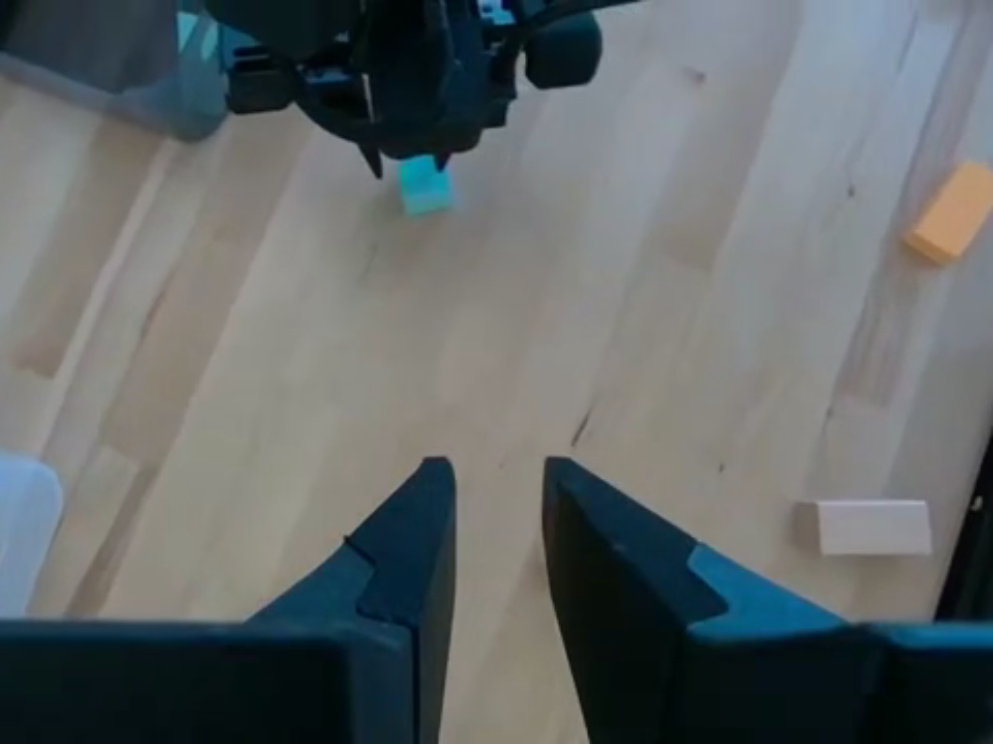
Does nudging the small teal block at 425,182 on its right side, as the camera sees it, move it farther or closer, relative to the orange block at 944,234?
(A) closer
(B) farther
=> (B)
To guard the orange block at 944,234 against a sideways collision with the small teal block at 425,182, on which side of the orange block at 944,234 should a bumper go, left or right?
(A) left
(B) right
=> (A)
